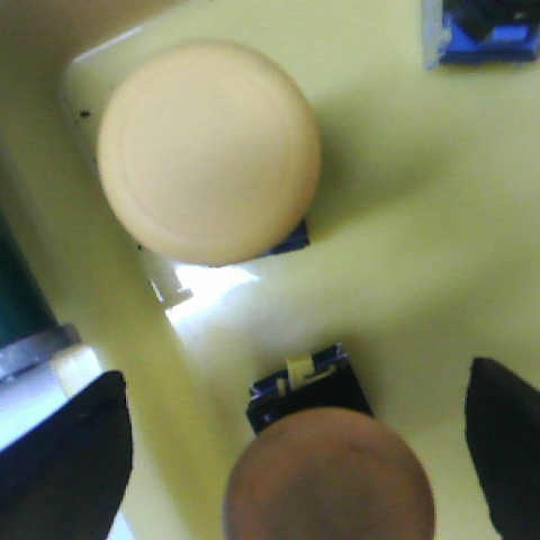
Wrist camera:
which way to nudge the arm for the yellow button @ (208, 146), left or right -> left
